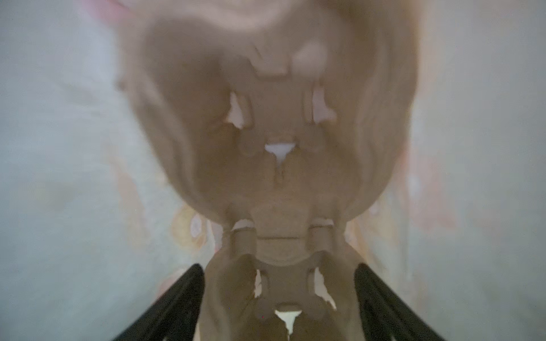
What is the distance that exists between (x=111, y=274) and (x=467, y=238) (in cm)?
30.4

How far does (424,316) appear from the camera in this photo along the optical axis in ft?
0.61

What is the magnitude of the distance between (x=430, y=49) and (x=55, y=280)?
33.0 centimetres

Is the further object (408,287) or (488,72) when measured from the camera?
(408,287)

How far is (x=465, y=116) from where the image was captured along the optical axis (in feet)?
0.43

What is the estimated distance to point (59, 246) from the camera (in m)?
0.15

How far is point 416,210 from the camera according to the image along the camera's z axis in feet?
0.50

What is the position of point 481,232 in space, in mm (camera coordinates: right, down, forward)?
(169, 53, 160)

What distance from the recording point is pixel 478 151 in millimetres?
141

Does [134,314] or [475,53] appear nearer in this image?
[475,53]

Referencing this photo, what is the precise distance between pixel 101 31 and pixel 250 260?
5.99 inches

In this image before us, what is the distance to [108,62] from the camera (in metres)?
0.12

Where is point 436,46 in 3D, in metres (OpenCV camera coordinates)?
(0.098, -0.070, 0.120)

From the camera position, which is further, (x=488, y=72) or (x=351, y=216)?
(x=488, y=72)

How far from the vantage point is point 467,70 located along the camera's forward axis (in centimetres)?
12.4

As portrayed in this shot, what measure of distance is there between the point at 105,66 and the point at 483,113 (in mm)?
252

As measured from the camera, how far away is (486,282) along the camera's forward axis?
175 mm

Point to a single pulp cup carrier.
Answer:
(281, 148)
